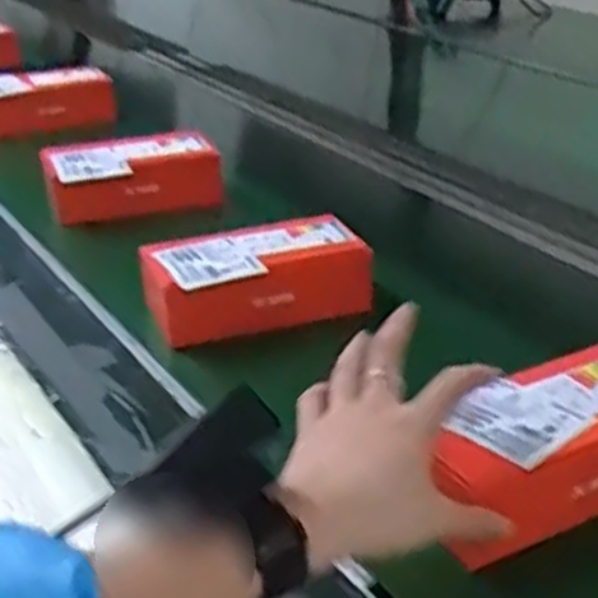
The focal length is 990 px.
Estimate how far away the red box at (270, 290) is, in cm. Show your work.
Endpoints: (145, 300), (373, 261)
True span: about 20.1 cm
Apparent span = sqrt((373 - 145)^2 + (300 - 261)^2) = 231 px
Depth = focal length * true span / apparent span = 990 * 20.1 / 231 = 86.1 cm
